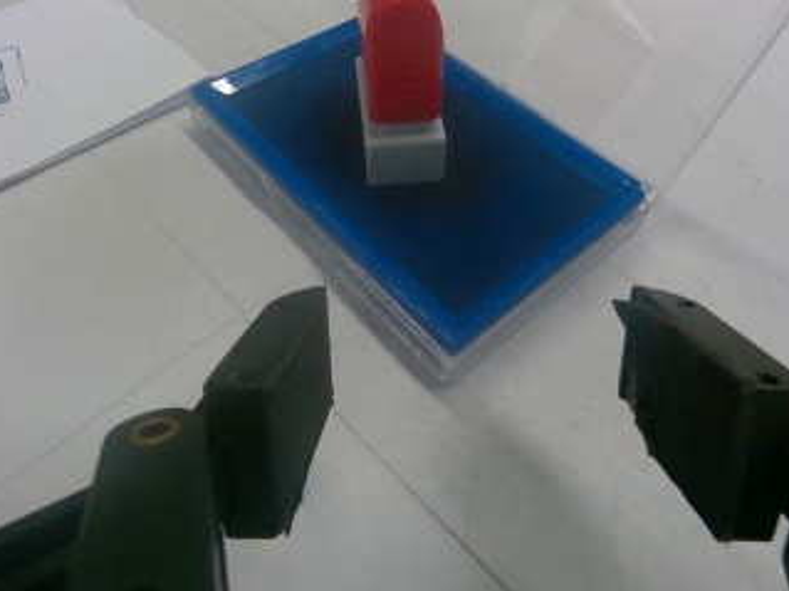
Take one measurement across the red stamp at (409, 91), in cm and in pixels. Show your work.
Real size ≈ 2.2 cm
Opposite edges: (359, 93), (441, 91)
Size in pixels = √((441 − 359)² + (93 − 91)²) = 82 px
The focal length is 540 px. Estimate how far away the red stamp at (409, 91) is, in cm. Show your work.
Depth = focal length × real size / size in pixels = 540 × 2.2 / 82 = 14.5 cm
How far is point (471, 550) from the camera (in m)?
0.12
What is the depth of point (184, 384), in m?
0.14
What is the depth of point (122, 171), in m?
0.18
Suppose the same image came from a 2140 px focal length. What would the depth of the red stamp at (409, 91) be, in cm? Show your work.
Depth = focal length × real size / size in pixels = 2140 × 2.2 / 82 = 57.4 cm
